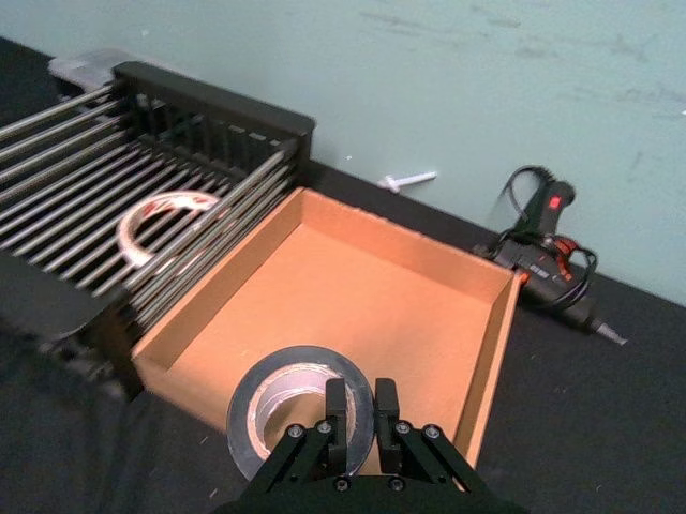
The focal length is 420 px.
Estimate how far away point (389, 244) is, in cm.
37.2
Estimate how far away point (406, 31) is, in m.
0.365
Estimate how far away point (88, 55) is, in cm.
51.4
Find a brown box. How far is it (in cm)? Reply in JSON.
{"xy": [329, 275], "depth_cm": 36.1}
